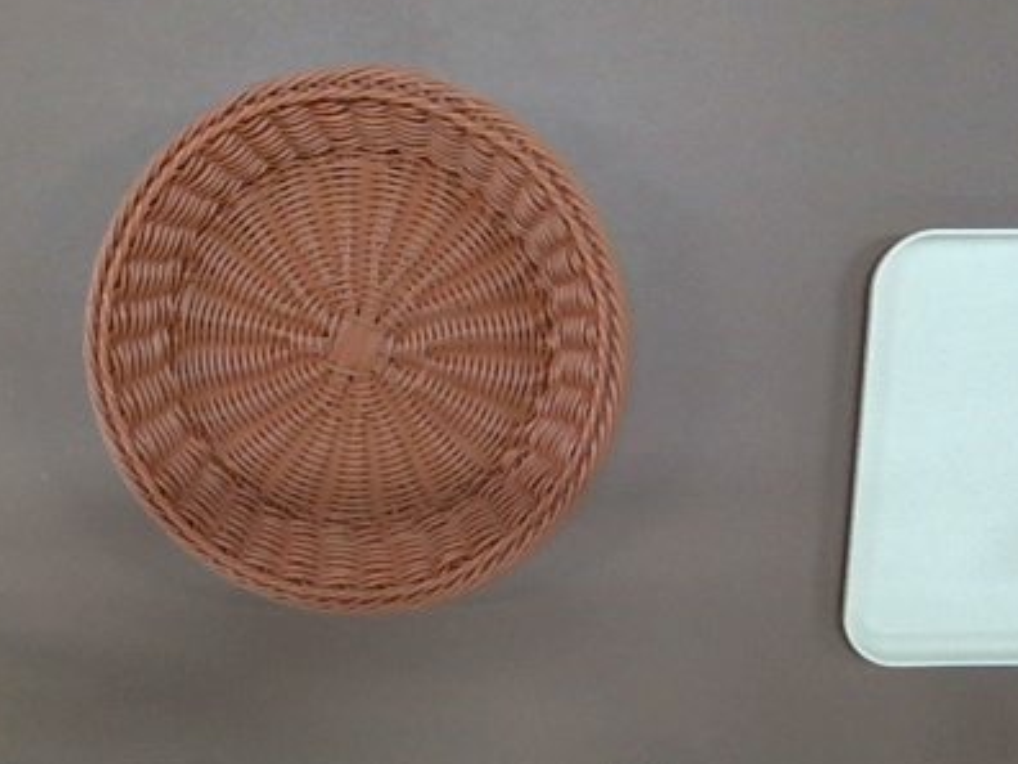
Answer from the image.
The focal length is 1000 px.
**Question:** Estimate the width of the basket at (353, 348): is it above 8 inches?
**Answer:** Yes.

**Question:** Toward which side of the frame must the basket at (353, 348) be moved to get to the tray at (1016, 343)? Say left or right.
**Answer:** Right.

